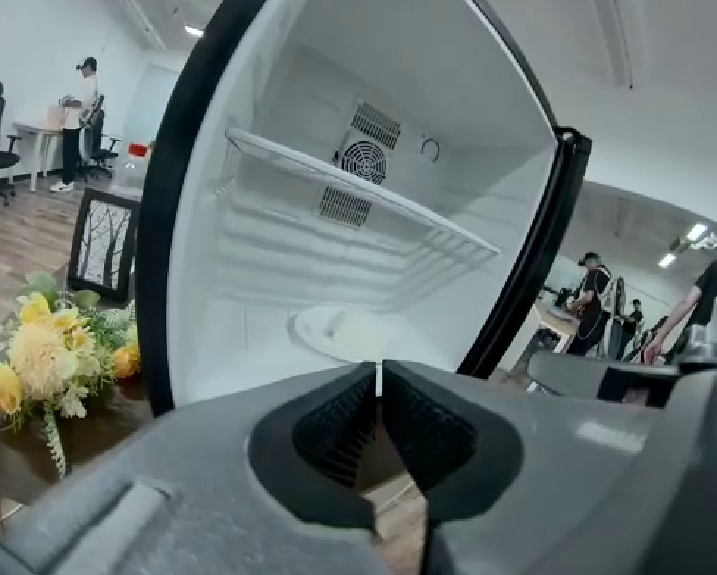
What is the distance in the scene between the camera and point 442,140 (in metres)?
0.357

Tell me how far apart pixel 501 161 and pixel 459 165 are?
3.58 inches

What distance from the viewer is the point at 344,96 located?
0.264m

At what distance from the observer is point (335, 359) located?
11.29 inches

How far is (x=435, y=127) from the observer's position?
0.326 metres

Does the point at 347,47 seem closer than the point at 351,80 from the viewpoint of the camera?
Yes

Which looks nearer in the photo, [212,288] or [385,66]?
[385,66]

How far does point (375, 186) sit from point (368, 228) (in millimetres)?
234

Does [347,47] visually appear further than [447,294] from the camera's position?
No

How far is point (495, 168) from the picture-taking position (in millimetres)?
299

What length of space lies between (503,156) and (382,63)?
245mm

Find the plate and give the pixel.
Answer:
(335, 328)

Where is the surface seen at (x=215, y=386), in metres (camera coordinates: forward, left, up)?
(0.183, 0.130, -0.092)

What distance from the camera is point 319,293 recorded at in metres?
0.412

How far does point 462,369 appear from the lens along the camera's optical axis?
0.351 meters

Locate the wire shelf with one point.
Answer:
(356, 183)

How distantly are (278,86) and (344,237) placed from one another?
0.258m

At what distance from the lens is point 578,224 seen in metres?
2.472

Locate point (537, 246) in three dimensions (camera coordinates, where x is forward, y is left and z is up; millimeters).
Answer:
(262, -262, 53)
